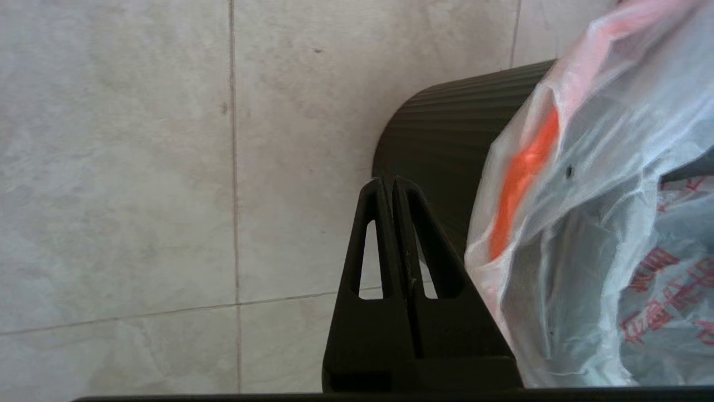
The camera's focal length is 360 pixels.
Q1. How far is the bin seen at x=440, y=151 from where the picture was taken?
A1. 10.7 inches

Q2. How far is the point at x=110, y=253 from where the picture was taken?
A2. 12.6 inches

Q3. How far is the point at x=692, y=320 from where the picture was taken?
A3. 10.1 inches

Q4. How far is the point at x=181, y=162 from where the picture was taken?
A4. 12.7 inches

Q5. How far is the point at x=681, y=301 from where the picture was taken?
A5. 10.2 inches

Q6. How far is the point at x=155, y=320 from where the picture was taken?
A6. 13.7 inches

